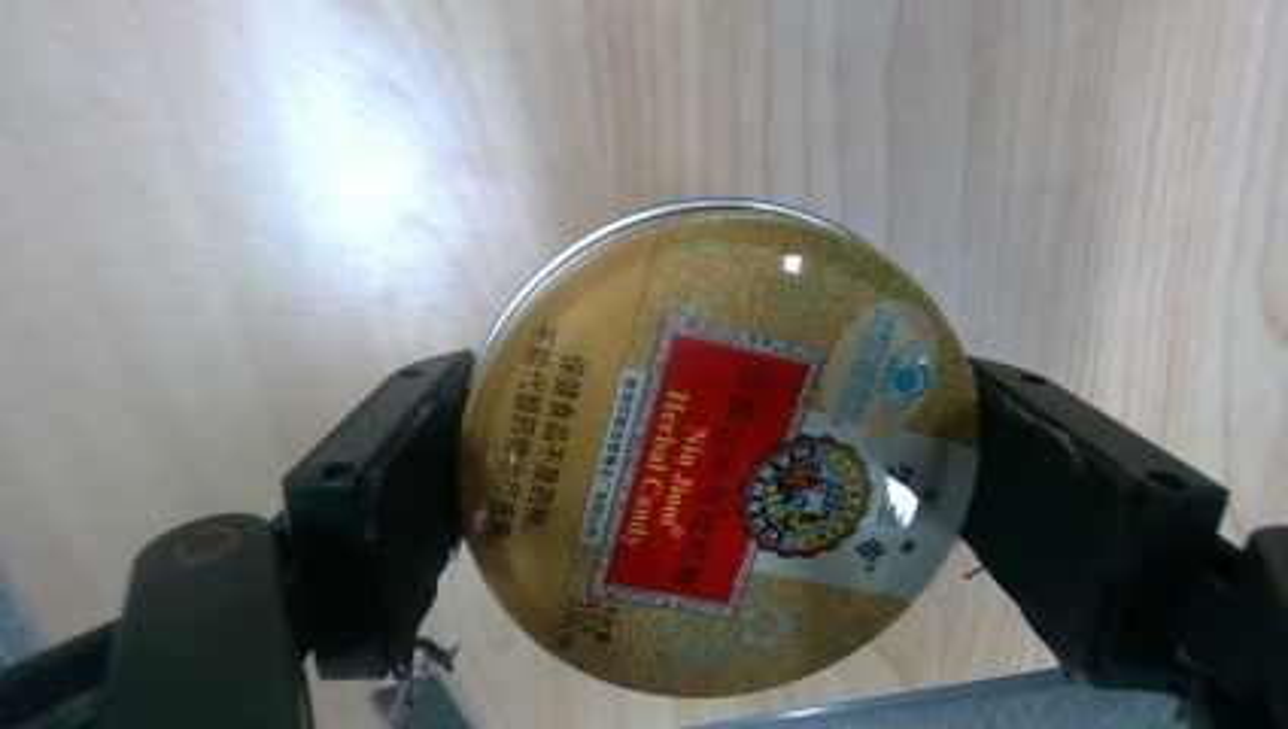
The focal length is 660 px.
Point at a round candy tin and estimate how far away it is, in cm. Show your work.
Pixel: (721, 426)
Opposite edges: (463, 448), (976, 448)
Size in pixels = 976 - 463 = 513 px
True size ≈ 6.7 cm
Distance from the camera = focal length * true size / size in pixels = 660 * 6.7 / 513 = 8.6 cm
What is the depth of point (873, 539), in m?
0.087
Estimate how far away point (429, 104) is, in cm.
14.2
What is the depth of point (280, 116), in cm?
14.1
